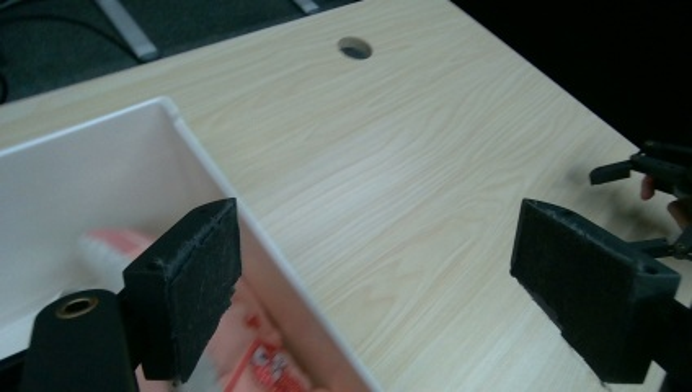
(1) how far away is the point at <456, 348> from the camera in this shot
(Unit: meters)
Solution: Looks like 0.306 m.
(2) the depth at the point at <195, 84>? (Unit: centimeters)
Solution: 39.2 cm.
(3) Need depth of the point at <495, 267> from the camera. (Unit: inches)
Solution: 14.1 in.
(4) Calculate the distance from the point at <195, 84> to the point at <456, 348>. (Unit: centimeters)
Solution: Approximately 37.8 cm.
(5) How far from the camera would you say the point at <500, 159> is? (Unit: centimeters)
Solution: The depth is 44.2 cm.
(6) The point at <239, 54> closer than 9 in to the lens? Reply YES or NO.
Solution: NO.
